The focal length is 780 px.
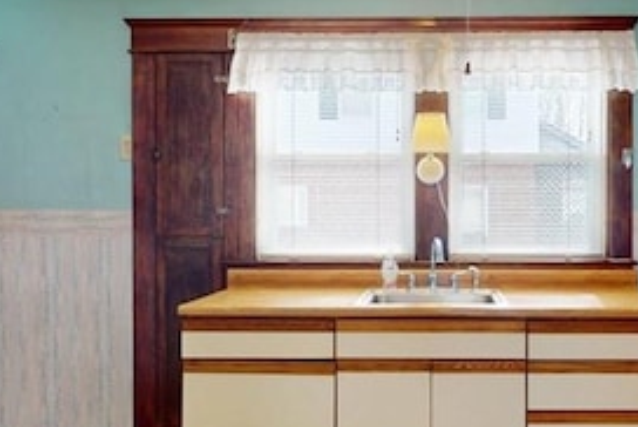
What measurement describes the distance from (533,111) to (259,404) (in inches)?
75.8

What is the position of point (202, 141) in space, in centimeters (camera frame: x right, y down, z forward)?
(-56, -36, 406)

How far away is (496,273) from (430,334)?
793mm

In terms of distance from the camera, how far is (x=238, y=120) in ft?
13.2

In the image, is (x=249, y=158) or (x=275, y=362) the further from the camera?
(x=249, y=158)

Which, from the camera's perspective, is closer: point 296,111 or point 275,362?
point 275,362

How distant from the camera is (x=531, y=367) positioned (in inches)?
121

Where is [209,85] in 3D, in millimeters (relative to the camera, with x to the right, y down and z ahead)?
(-527, -641, 4050)

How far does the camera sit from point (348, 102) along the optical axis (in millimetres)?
3967

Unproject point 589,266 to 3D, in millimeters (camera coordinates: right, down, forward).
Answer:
(1339, 262, 3720)

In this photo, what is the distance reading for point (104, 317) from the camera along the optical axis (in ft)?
13.6

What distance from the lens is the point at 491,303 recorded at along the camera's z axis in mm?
3273

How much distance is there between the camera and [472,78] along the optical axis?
151 inches

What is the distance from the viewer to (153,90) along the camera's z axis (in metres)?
4.09

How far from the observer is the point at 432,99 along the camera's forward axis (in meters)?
3.89

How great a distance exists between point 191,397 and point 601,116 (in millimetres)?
2343

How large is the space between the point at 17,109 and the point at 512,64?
2.50 meters

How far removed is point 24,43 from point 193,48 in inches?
34.3

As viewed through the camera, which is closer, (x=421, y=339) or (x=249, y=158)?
(x=421, y=339)

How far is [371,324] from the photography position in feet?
10.4

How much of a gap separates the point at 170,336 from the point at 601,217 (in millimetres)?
2252
